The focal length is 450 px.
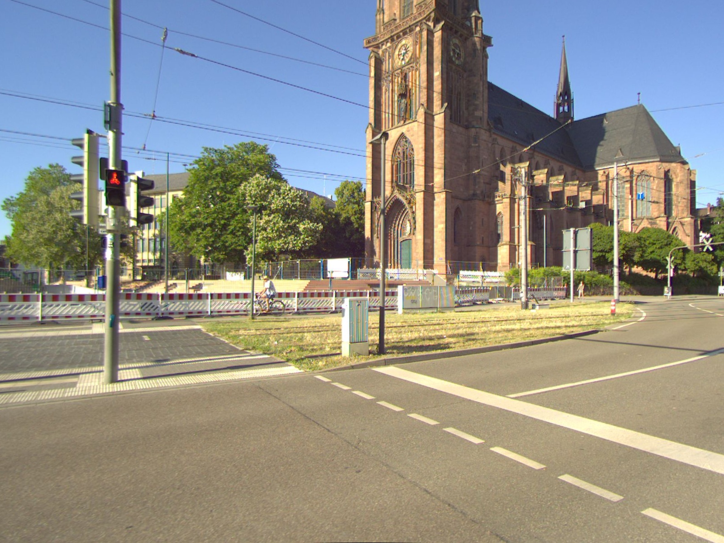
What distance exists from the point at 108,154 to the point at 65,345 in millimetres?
7016

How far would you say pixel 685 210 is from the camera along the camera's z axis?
7447 centimetres

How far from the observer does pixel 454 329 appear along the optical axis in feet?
48.2

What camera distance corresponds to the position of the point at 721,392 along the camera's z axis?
6164 mm

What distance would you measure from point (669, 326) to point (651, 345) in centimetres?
560

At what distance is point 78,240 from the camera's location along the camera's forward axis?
62840 mm

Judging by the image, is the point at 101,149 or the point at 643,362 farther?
the point at 643,362

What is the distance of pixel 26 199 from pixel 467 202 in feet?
235

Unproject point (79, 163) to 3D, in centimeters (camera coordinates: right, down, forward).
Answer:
(-426, -156, 683)

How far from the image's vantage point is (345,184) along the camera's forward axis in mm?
77594

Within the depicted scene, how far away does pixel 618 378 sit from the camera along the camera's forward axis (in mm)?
7049

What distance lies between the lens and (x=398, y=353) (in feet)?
30.4

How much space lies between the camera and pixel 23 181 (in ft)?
257

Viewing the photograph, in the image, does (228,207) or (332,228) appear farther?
(332,228)

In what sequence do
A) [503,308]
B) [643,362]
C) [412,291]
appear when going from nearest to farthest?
[643,362] < [412,291] < [503,308]

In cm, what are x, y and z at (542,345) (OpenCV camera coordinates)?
(448, 175, 1091)

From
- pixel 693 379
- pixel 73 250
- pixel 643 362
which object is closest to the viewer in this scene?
pixel 693 379

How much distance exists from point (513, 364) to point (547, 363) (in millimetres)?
668

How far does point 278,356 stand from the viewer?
373 inches

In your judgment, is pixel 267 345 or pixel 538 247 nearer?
pixel 267 345

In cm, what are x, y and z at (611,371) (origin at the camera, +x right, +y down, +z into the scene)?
(438, 169, 771)

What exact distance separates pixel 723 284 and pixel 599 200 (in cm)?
2113

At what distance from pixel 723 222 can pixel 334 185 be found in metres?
62.6
